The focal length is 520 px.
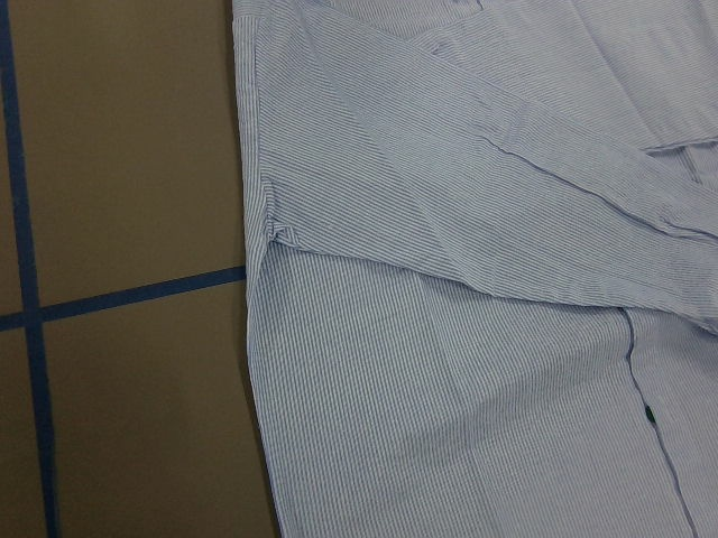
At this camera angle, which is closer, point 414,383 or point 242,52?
point 414,383

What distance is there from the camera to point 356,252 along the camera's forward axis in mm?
369

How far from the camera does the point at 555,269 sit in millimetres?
389

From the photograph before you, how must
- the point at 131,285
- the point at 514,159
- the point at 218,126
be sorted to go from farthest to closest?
the point at 514,159 → the point at 218,126 → the point at 131,285

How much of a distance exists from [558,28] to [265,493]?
45.3cm

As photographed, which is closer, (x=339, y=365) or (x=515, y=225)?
(x=339, y=365)

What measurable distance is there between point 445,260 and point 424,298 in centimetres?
3.4

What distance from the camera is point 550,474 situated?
34.1 centimetres

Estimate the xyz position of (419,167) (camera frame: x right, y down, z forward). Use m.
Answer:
(0.045, -0.080, 0.399)

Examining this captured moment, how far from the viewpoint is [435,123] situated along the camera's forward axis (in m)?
0.416

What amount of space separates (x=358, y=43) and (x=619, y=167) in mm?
238

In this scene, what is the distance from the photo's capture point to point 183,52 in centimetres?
40.0

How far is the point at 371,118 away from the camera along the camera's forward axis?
1.338 ft

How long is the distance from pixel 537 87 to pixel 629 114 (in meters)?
0.085

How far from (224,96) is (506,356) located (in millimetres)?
280

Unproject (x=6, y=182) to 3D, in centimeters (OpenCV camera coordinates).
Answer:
(-23.5, -6.0, 34.5)

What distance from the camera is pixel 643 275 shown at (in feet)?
1.307

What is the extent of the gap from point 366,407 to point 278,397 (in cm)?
5.6

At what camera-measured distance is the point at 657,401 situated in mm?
371

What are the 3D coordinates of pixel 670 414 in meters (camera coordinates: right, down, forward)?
(0.221, 0.101, 0.370)

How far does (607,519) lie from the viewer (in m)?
0.338

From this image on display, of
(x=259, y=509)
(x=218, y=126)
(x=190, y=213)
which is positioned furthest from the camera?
(x=218, y=126)

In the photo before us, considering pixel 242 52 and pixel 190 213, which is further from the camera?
pixel 242 52
